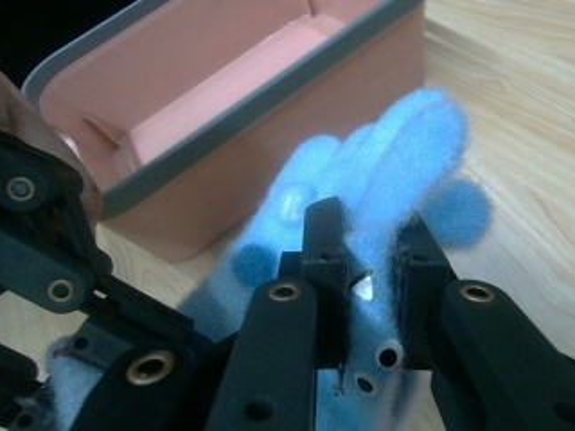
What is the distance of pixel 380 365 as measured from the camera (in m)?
0.077

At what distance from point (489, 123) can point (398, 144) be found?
0.687 ft

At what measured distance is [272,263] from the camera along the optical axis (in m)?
0.109

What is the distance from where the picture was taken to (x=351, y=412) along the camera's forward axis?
84 millimetres

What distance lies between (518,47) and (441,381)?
305mm

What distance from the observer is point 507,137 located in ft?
0.805

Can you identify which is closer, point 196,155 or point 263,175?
point 196,155

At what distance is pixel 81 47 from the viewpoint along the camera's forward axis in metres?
0.325

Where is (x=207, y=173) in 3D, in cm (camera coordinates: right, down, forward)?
(-4.6, -2.4, 23.1)

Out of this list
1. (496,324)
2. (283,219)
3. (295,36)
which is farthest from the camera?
(295,36)

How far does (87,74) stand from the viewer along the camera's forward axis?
33.6 cm

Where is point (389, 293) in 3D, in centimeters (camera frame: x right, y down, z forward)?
(2.1, 1.6, 7.8)

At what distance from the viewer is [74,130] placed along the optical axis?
330mm

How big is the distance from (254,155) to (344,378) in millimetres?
177

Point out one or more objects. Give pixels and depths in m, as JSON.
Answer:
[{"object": "bin", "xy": [236, 115], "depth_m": 0.211}]

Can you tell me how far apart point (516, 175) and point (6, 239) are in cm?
24.8

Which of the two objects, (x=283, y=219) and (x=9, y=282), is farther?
(x=283, y=219)

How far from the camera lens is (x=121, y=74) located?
349 millimetres
